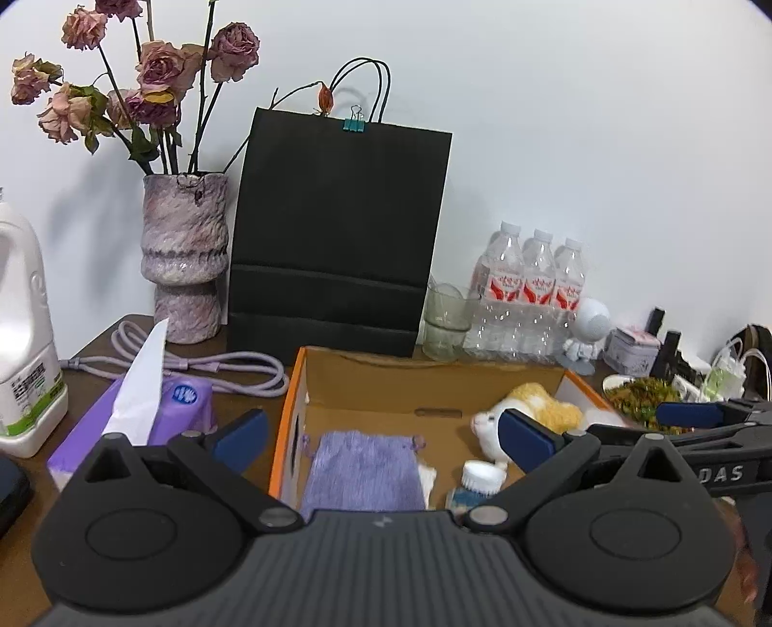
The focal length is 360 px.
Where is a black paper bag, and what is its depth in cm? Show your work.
Location: (338, 232)
Edges: (234, 229), (432, 258)
Size in pixels = √((432 - 234)² + (258 - 229)²) = 200 px
True size ≈ 24.9 cm
Distance = focal length · true size / size in pixels = 360 · 24.9 / 200 = 44.8 cm
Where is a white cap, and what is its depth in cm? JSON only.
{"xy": [478, 480], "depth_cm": 28.7}
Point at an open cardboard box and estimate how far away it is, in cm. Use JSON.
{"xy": [434, 386], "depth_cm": 40.2}
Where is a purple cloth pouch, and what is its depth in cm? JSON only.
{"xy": [361, 477], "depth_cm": 27.2}
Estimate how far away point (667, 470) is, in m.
0.066
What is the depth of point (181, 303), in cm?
44.4
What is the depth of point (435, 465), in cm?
33.4
